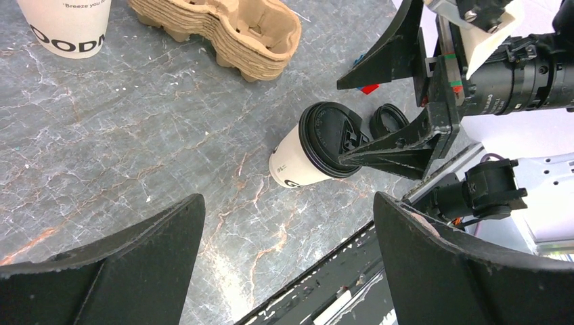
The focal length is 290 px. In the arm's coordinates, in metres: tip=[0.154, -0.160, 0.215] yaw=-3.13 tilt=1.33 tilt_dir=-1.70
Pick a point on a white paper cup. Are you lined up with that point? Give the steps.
White paper cup: pixel (66, 22)
Spot straight below the gripper: (193, 247)
Gap right in the image ≈ -0.151 m
Gap up in the image ≈ 0.181 m
Image right, in the arm's axes = (cos(yaw), sin(yaw)) = (cos(-3.13), sin(-3.13)) = (-1.000, -0.012)
Image up, in the arm's axes = (-sin(yaw), cos(yaw)) = (0.012, -1.000)
Move = gap right × image right + gap up × image up = -0.151 × (-1.000, -0.012) + 0.181 × (0.012, -1.000) = (0.153, -0.179) m
Target = tip + move = (0.154, -0.160) + (0.153, -0.179) = (0.307, -0.339) m
Distance to move = √(0.153² + (-0.179)²) = 0.235 m
Lined up (within 0.02 m)? 0.235 ≥ 0.02, so no
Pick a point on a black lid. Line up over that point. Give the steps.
Black lid: pixel (329, 123)
Spot straight below the gripper: (193, 247)
Gap right in the image ≈ 0.105 m
Gap up in the image ≈ 0.125 m
Image right, in the arm's axes = (cos(yaw), sin(yaw)) = (cos(-3.13), sin(-3.13)) = (-1.000, -0.012)
Image up, in the arm's axes = (-sin(yaw), cos(yaw)) = (0.012, -1.000)
Move = gap right × image right + gap up × image up = 0.105 × (-1.000, -0.012) + 0.125 × (0.012, -1.000) = (-0.103, -0.126) m
Target = tip + move = (0.154, -0.160) + (-0.103, -0.126) = (0.051, -0.286) m
Distance to move = √((-0.103)² + (-0.126)²) = 0.163 m
Lined up before the move (within 0.02 m)? 0.163 ≥ 0.02, so no
